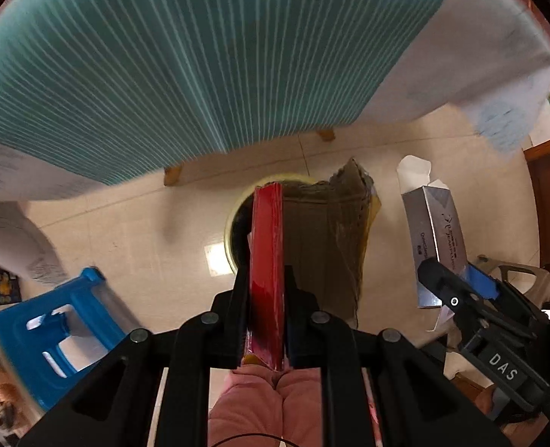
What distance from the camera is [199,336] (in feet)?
0.214

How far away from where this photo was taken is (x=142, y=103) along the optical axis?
0.099 meters

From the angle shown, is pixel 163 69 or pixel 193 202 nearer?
pixel 163 69

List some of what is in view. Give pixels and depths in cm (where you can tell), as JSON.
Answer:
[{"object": "flat red packet", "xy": [267, 245], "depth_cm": 10.1}, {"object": "bin", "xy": [234, 221]}]

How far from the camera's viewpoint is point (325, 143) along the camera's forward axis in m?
0.746

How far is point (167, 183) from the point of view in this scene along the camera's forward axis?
69.0 centimetres

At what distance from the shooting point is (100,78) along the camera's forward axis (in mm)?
67

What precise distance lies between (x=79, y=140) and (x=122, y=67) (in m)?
0.069

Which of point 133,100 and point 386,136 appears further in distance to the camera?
point 386,136

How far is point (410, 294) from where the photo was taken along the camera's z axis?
0.720 meters

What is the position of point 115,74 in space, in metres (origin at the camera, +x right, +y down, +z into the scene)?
(-0.071, -0.066, 0.070)

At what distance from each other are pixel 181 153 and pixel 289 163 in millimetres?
583

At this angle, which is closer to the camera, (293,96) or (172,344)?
(172,344)

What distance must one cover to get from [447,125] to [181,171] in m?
1.131

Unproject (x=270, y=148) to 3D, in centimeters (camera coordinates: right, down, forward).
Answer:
(-1.3, -24.2, 73.1)

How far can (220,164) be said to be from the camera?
28.11 inches

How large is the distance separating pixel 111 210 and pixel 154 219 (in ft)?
0.617

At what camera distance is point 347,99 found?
0.521 ft
